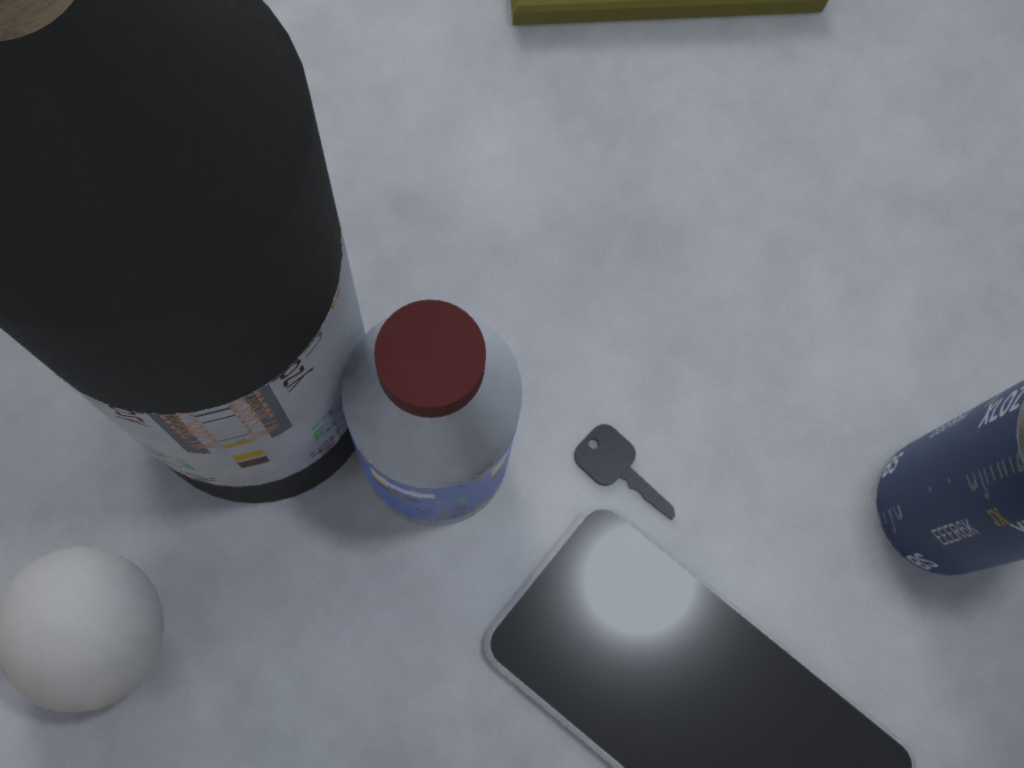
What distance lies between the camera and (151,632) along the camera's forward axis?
433mm

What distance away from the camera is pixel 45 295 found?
249 mm

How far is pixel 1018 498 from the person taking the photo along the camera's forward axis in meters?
0.376

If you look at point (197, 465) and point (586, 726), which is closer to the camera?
point (197, 465)

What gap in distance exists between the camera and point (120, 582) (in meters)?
0.429

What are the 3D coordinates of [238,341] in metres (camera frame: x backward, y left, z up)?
(-0.293, 0.062, 0.010)

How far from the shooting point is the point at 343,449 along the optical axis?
0.467 m

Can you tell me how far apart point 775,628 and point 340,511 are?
0.168m

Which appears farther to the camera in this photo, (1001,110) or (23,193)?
(1001,110)

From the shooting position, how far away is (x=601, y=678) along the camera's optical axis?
464 millimetres

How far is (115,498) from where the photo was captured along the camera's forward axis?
48.0 centimetres

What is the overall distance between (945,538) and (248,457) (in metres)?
0.234

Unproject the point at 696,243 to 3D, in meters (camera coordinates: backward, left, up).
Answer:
(-0.515, -0.074, 0.056)

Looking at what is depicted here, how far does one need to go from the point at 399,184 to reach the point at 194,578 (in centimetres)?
17.2

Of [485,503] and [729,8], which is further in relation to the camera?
[729,8]

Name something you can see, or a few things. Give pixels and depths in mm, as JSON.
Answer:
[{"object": "bottle", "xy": [432, 411], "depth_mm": 347}]

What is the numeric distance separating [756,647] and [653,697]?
0.138 ft

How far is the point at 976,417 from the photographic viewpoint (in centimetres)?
40.7
